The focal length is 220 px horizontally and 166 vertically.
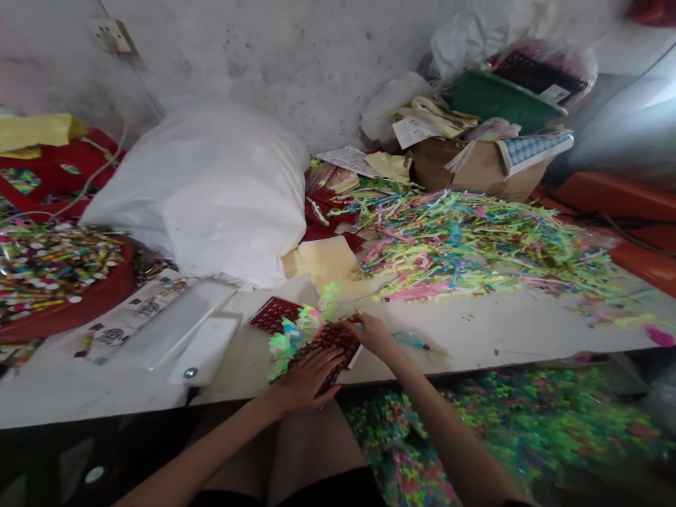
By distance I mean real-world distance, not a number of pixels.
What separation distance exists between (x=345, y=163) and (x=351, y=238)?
19.08 inches

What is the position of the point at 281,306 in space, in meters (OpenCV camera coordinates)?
(-0.136, 0.168, 0.527)

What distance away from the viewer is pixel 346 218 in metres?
0.816

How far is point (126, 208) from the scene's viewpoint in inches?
18.84

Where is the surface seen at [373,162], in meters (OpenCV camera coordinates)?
(0.156, -0.532, 0.980)

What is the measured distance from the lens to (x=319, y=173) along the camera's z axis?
103.1cm

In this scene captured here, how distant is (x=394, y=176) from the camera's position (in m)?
0.936

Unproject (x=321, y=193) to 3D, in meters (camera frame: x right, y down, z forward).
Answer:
(-0.065, -0.310, 0.860)

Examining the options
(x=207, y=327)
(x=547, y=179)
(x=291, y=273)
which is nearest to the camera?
(x=207, y=327)

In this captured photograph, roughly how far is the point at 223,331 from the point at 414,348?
0.394 m

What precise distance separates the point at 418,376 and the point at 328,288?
0.704ft

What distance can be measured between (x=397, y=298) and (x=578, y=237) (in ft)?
2.197

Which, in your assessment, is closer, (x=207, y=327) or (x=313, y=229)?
(x=207, y=327)

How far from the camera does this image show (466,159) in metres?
0.702

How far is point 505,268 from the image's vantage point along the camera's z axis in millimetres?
671

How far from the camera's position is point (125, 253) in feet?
1.633

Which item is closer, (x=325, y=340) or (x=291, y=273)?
(x=325, y=340)

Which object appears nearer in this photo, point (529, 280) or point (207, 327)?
point (207, 327)

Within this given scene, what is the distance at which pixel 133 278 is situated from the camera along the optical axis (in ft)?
1.828

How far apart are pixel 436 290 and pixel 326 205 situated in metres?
0.520

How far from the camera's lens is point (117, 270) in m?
0.442

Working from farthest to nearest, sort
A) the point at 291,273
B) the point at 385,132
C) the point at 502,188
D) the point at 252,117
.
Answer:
1. the point at 385,132
2. the point at 502,188
3. the point at 252,117
4. the point at 291,273

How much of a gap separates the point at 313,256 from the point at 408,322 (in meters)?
0.348
